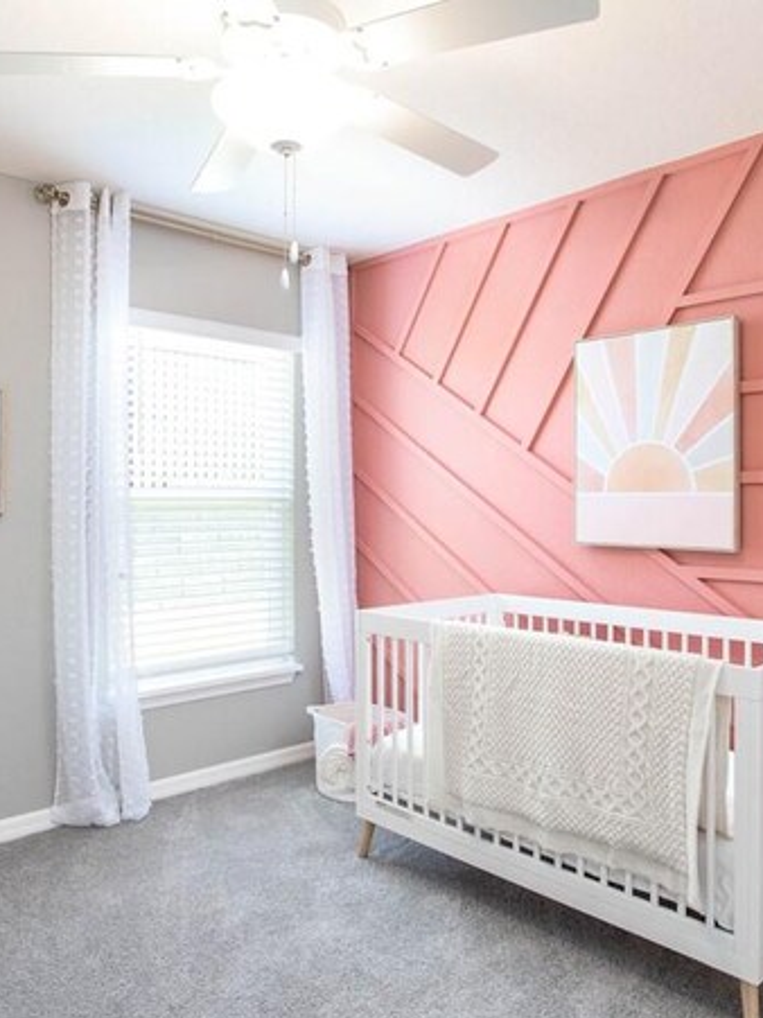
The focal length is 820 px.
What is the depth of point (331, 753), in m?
3.029
